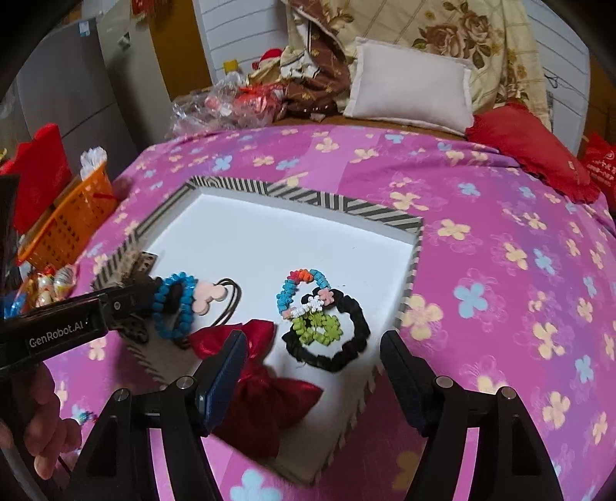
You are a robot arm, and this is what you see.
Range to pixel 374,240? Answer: ~23.4 cm
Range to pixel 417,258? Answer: ~17.2 cm
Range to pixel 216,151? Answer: ~47.9 cm
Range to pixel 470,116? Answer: ~47.4 cm
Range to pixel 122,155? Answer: ~87.9 cm
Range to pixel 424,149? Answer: ~35.4 cm
